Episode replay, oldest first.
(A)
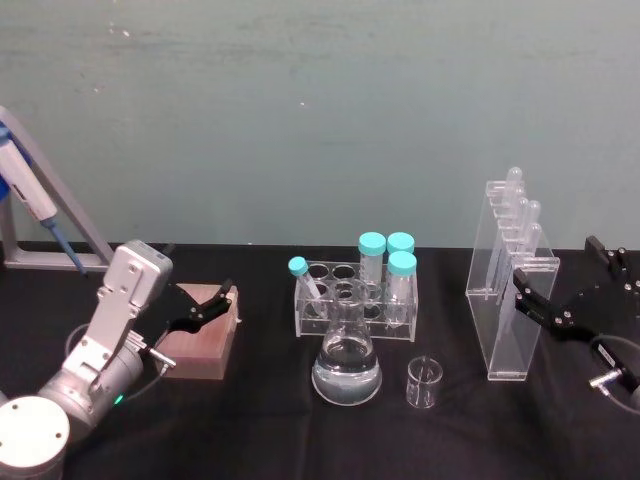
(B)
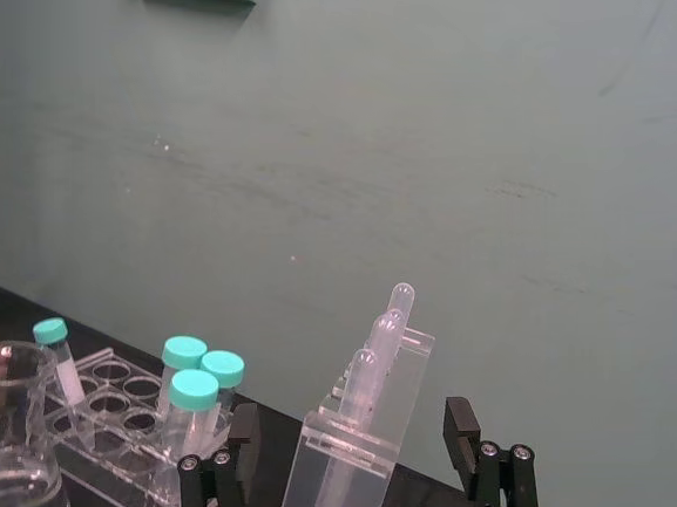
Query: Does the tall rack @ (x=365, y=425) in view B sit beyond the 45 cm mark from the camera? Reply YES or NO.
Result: NO.
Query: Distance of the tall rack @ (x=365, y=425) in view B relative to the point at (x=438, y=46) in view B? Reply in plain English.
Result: Roughly 66.5 cm in a straight line.
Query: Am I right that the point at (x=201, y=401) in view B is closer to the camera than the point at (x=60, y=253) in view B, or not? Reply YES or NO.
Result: YES.
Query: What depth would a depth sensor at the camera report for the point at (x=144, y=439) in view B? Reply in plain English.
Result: Depth: 34.2 cm.
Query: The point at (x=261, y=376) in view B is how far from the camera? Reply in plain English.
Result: I'd estimate 96.7 cm.
